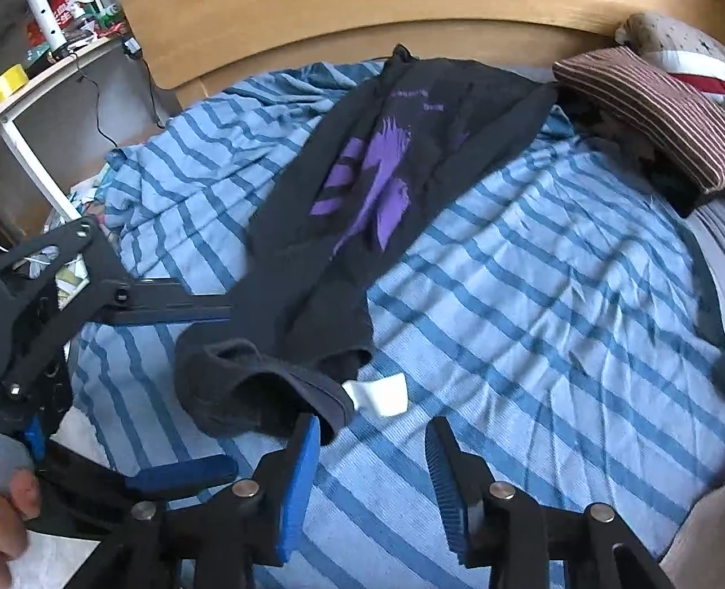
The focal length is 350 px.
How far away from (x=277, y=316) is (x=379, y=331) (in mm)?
79

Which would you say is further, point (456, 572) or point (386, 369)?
point (386, 369)

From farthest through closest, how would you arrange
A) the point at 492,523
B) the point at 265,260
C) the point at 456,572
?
the point at 265,260, the point at 456,572, the point at 492,523

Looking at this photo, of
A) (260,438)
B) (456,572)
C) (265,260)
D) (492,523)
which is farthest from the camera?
(265,260)

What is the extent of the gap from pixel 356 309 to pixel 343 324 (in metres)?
0.018

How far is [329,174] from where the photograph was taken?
1.133 feet

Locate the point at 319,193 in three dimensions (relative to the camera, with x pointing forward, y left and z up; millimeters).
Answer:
(333, 43, 101)

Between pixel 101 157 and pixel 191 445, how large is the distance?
0.976m

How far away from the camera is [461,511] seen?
0.221ft

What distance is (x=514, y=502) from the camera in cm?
6.5

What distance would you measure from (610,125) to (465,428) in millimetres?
442

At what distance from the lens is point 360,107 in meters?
0.404

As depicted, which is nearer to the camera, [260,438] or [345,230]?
[260,438]

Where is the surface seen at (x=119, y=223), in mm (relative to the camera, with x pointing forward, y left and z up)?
(403, 347, 111)

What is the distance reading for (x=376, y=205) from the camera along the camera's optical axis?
1.009 feet

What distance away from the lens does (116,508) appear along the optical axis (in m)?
0.095

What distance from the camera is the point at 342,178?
0.335 m

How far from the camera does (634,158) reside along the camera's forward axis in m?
0.321

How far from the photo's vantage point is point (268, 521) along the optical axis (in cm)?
6.4

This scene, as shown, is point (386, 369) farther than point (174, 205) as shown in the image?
No

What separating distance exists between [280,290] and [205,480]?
169 millimetres

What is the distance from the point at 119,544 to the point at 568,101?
1.961 feet

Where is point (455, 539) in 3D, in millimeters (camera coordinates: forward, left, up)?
(67, -23, -59)
